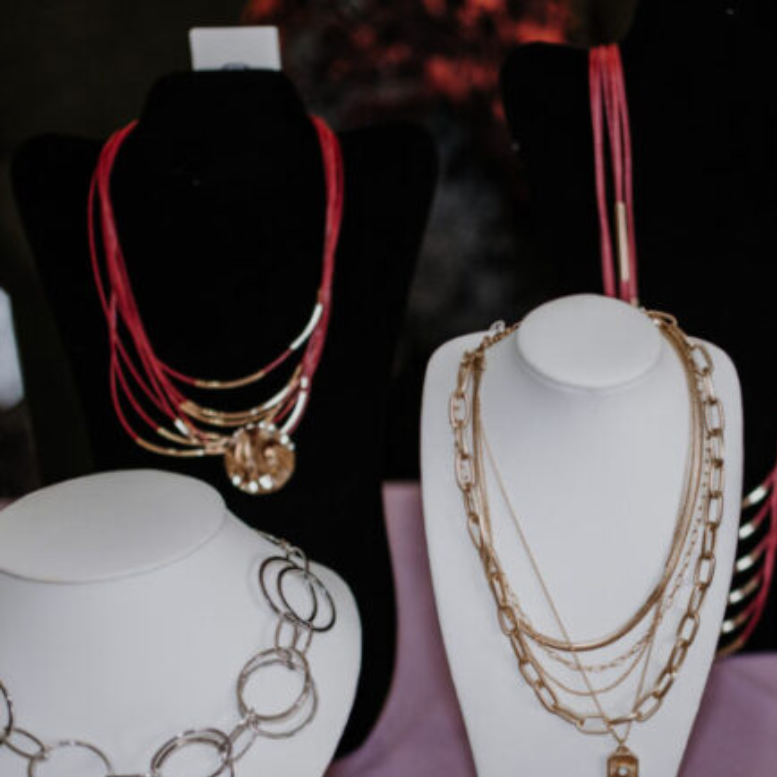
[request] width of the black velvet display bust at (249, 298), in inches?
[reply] 7.8 inches.
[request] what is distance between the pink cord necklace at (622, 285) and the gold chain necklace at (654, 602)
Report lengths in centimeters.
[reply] 21.4 centimeters.
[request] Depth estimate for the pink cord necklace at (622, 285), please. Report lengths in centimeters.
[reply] 97.6 centimeters.
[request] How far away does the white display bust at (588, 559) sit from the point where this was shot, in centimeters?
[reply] 83.3 centimeters.
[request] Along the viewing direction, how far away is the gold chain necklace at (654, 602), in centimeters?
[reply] 83.6 centimeters.
